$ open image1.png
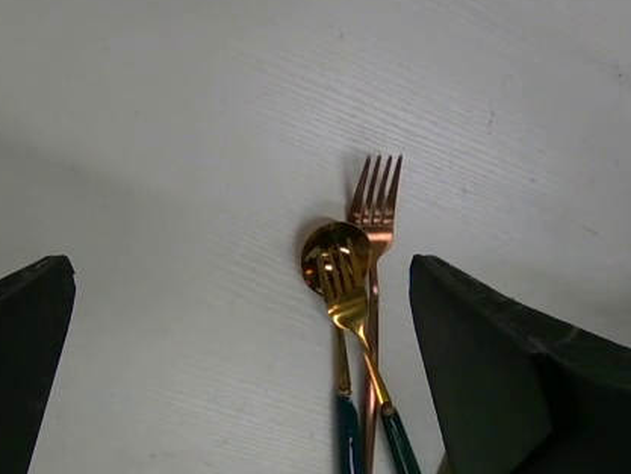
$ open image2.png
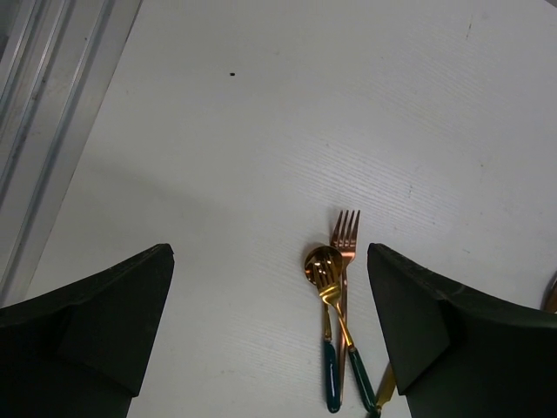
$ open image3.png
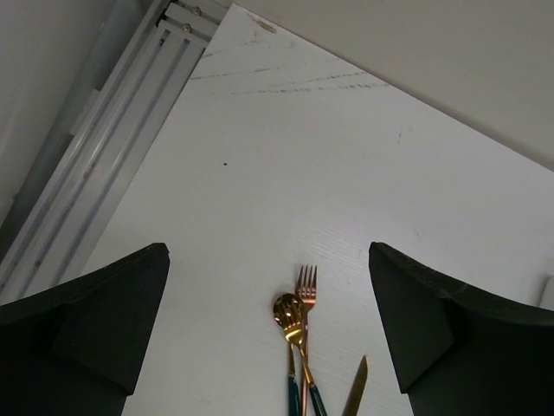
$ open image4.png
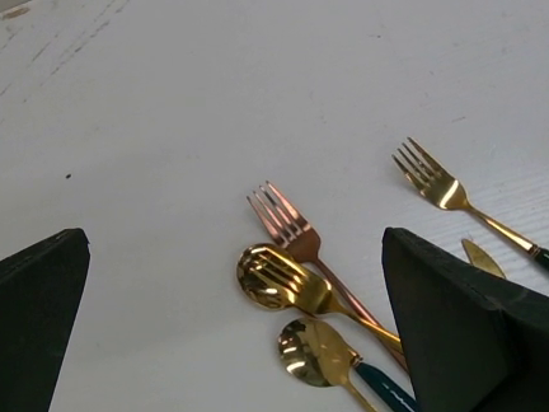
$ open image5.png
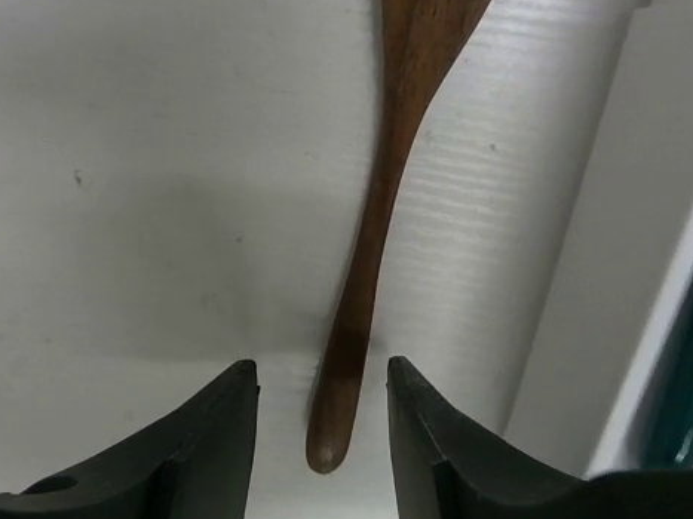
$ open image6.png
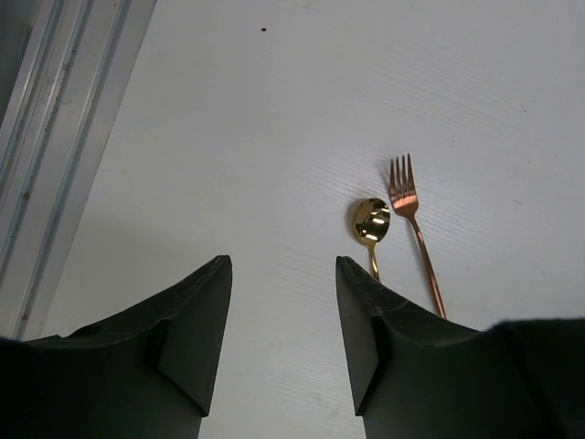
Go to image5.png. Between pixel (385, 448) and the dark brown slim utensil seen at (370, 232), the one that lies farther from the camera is pixel (385, 448).
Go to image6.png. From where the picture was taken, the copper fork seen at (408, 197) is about 35 centimetres away.
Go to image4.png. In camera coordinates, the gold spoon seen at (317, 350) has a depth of 32 centimetres.
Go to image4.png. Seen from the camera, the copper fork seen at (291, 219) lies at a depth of 35 centimetres.
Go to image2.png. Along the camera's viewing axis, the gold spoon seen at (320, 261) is 33 centimetres out.
